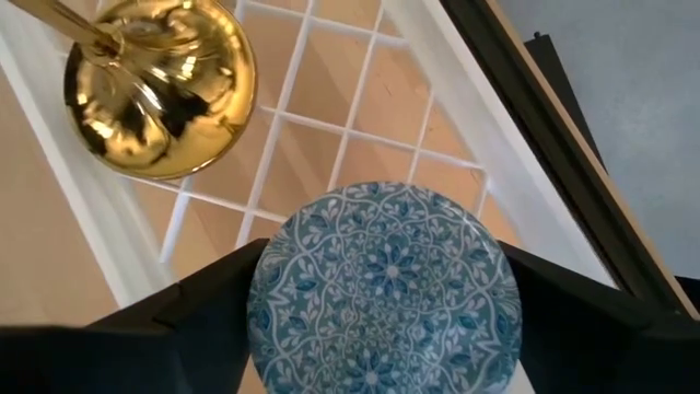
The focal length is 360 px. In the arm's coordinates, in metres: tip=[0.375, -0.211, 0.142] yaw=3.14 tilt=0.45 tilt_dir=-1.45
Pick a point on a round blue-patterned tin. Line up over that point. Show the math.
Round blue-patterned tin: pixel (382, 290)
Going straight down, the gripper lands at: (383, 257)
Gap right in the image ≈ -0.001 m
Gap up in the image ≈ -0.005 m
Image right, in the arm's axes = (cos(yaw), sin(yaw)) = (cos(3.14), sin(3.14)) = (-1.000, 0.002)
Image up, in the arm's axes = (-sin(yaw), cos(yaw)) = (-0.002, -1.000)
Move = gap right * image right + gap up * image up = -0.001 * (-1.000, 0.002) + (-0.005) * (-0.002, -1.000) = (0.001, 0.005) m
Target = tip + move = (0.375, -0.211) + (0.001, 0.005) = (0.376, -0.206) m
Distance to move = sqrt(0.001^2 + 0.005^2) = 0.005 m
Already lined up (within 0.02 m)? 0.005 < 0.02, so yes
